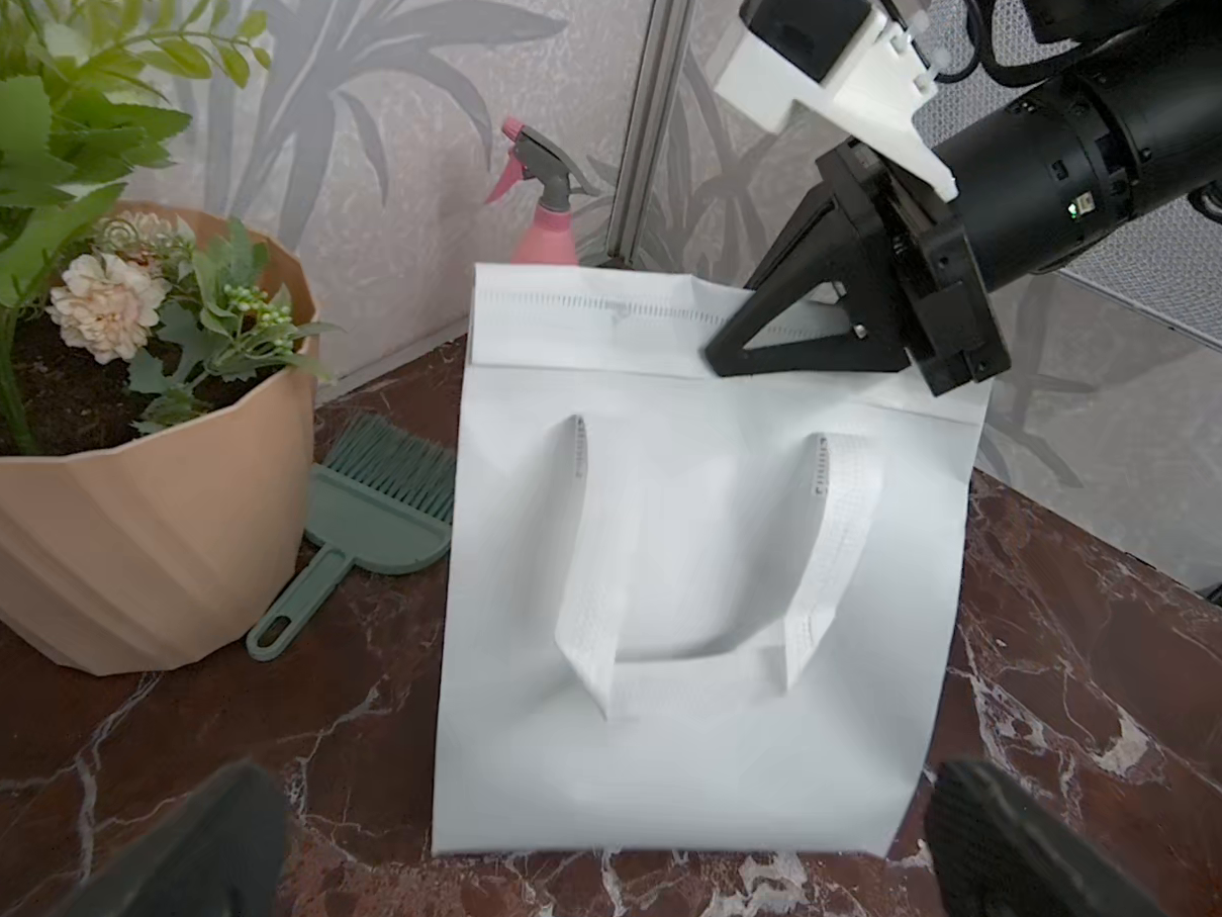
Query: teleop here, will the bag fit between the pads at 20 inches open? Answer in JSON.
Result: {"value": true}
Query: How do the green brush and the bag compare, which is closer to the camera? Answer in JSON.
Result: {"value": "bag"}
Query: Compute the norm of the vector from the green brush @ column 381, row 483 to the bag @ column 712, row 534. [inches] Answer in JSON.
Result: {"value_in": 12}
